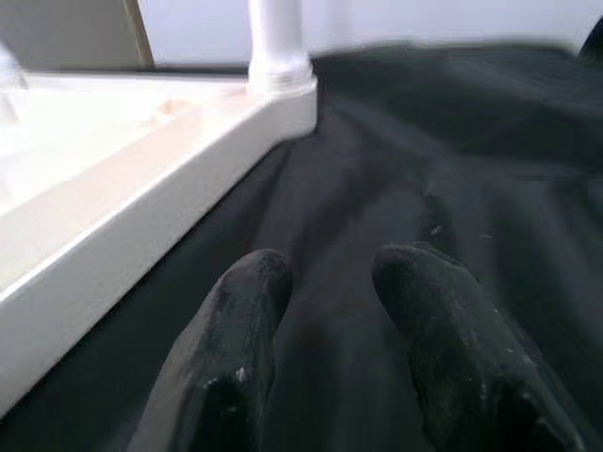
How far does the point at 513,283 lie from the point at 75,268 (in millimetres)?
146

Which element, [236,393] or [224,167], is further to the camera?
[224,167]

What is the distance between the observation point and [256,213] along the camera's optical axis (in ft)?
0.618

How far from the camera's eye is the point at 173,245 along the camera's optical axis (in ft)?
0.572

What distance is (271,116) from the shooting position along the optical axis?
0.255 meters

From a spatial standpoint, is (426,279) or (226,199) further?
(226,199)

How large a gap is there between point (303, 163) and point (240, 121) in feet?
0.149

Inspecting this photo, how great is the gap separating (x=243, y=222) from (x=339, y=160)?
0.082m

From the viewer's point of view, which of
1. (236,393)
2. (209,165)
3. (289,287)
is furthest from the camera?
(209,165)

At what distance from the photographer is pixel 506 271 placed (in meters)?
0.135

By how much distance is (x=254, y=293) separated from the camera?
0.073 metres

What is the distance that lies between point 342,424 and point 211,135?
155 mm

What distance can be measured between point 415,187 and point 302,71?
5.05 inches

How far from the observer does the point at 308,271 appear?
0.492ft

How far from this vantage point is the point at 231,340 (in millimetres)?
63

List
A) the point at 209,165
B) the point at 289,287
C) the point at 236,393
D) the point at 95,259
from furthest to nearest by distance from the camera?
1. the point at 209,165
2. the point at 95,259
3. the point at 289,287
4. the point at 236,393

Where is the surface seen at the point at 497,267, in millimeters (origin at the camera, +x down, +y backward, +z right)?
(17, -137, 71)

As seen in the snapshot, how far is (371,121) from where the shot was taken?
0.272 meters

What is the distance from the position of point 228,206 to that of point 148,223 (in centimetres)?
4.8

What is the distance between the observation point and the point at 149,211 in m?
0.153

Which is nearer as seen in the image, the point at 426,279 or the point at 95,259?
the point at 426,279

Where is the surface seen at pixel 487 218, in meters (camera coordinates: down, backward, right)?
(-0.001, -0.164, 0.080)

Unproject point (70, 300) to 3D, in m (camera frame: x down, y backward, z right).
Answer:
(0.026, -0.125, -0.076)
